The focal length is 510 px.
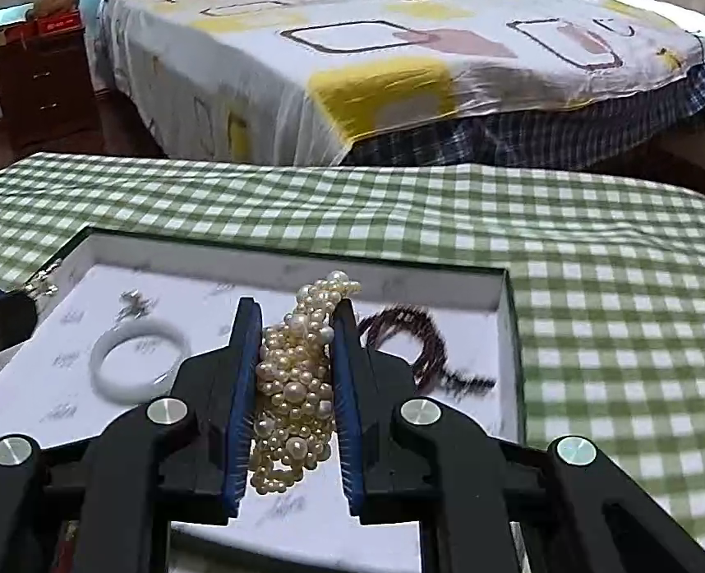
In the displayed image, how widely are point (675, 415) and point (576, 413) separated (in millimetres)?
71

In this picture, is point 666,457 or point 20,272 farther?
point 20,272

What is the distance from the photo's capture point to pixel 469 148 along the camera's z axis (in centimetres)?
70.6

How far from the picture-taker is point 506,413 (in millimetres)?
271

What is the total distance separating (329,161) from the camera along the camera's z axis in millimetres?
587

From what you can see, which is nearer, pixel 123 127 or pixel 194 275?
pixel 194 275

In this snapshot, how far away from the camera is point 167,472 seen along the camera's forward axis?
0.232 ft

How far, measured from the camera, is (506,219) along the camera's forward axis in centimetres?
48.4

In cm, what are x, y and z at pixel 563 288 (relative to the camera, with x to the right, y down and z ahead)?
(16.1, 0.7, 36.5)

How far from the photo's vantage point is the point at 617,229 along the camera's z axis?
1.480 ft

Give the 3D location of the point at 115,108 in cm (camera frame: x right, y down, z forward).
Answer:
(-115.0, -83.9, 215.6)

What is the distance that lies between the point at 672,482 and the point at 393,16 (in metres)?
0.987

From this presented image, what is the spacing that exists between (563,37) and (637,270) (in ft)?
2.574

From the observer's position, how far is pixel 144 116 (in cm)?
150.2

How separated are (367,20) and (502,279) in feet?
2.444

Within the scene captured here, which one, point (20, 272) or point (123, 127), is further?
point (123, 127)

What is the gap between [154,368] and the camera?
309 millimetres

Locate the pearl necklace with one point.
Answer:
(296, 382)
